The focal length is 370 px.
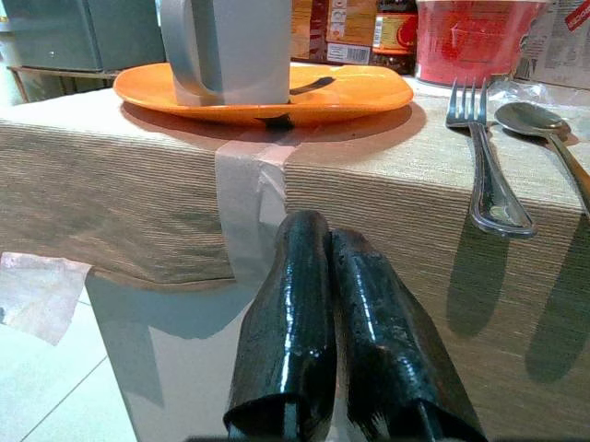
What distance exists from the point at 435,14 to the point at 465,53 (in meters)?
0.05

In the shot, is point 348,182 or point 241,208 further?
point 241,208

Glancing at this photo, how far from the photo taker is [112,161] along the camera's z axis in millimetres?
216

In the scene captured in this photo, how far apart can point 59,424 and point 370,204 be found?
102.0 cm

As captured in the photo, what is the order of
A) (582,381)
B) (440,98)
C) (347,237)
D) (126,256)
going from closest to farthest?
(347,237)
(582,381)
(126,256)
(440,98)

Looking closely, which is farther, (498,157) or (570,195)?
(498,157)

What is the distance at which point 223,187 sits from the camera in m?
0.20

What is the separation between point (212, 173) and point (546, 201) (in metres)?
0.15

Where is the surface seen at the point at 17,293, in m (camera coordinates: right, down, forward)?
(-0.200, 0.054, 0.271)

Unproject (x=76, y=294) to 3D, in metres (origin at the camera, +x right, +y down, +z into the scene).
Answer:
(-0.150, 0.052, 0.256)

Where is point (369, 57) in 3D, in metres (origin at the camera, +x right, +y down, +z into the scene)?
(0.113, -0.240, 0.550)

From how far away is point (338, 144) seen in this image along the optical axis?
0.21 m

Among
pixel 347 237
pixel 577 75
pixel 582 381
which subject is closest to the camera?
pixel 347 237

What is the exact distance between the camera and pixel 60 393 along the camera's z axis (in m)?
0.93

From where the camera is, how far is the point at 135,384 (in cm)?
39.5

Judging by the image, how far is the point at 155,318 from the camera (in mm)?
322

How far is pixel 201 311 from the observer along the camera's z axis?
0.29 meters

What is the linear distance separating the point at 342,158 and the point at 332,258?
0.11 m

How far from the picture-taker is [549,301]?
0.16 meters

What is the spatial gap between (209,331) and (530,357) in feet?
0.72

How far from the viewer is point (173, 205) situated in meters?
0.21

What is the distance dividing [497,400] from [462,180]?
0.13 meters

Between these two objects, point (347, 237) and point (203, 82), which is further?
point (203, 82)
